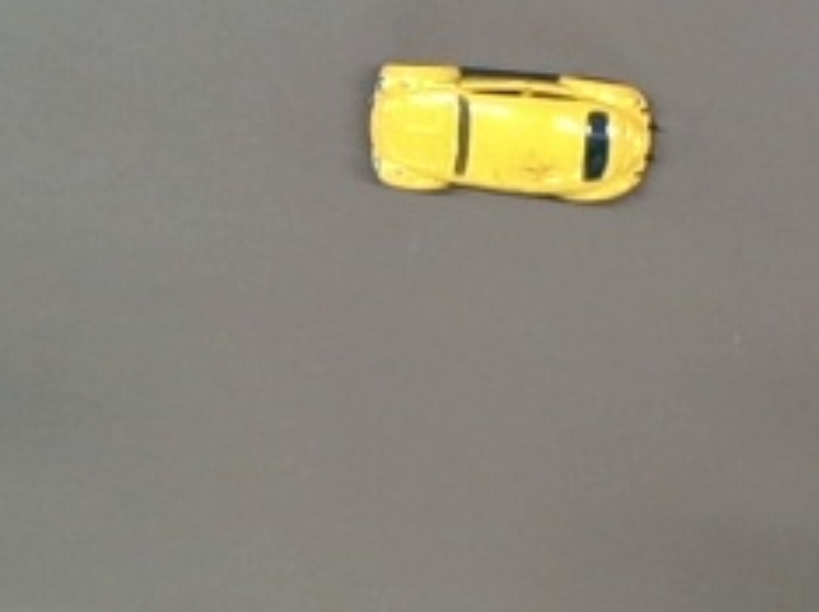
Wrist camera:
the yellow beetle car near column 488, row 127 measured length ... 11 centimetres
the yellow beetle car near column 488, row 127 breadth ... 5 centimetres
